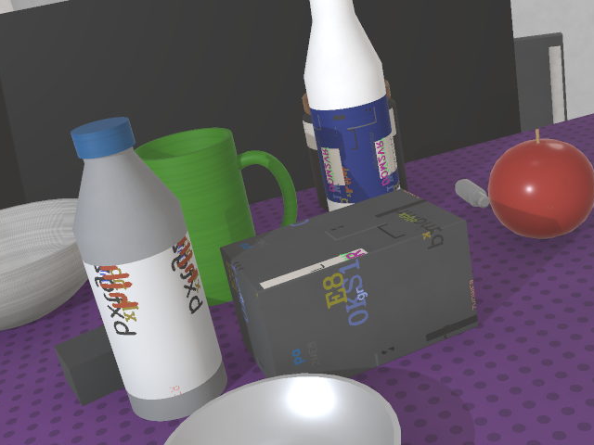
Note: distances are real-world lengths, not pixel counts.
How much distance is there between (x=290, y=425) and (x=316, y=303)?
0.214 ft

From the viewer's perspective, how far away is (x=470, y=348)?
42.0 cm

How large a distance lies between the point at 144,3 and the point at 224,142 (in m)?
0.518

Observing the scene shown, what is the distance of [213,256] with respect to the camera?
0.523 metres

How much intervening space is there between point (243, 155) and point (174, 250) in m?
0.156

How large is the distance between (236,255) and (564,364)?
194 mm

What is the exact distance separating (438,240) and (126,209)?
0.564ft

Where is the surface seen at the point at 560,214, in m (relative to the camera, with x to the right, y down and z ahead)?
(0.182, -0.005, 0.496)

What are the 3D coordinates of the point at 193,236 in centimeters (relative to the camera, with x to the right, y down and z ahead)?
(-7.3, 1.0, 51.6)

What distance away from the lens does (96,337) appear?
1.528ft

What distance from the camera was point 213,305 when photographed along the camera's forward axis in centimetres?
53.7

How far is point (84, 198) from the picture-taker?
1.245 ft

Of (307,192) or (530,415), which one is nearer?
(530,415)

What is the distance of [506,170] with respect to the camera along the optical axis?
1.677 feet

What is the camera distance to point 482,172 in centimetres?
68.5

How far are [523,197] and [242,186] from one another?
201mm

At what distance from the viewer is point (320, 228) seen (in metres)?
0.443

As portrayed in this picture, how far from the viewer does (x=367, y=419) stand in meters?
0.351

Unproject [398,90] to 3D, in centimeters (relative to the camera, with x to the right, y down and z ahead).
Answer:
(15.0, -19.6, 107.2)
